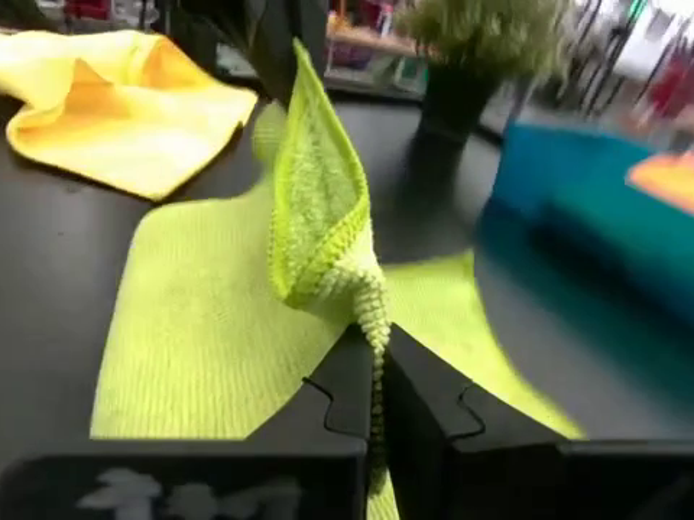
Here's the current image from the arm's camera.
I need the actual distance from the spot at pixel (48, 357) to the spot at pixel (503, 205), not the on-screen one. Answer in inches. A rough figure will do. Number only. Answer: 14
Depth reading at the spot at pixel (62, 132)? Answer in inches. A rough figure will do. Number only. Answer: 12
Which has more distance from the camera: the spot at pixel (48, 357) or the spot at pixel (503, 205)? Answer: spot at pixel (503, 205)
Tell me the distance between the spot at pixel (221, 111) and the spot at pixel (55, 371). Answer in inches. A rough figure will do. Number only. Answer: 11
